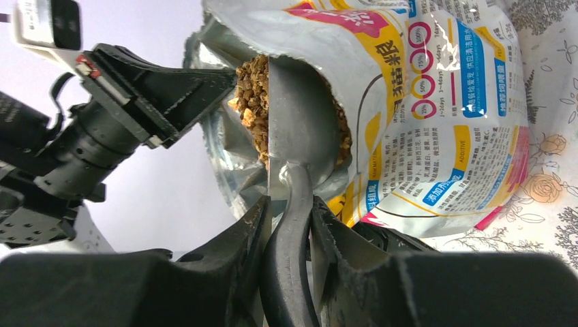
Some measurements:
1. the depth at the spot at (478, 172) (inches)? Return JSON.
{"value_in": 8.2}
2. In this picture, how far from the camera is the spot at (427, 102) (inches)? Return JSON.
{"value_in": 8.5}
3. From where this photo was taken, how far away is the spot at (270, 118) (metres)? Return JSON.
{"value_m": 0.146}
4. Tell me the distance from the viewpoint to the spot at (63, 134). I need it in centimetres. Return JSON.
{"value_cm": 26.8}
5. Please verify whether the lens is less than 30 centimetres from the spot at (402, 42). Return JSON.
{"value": true}
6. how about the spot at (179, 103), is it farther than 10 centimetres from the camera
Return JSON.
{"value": true}
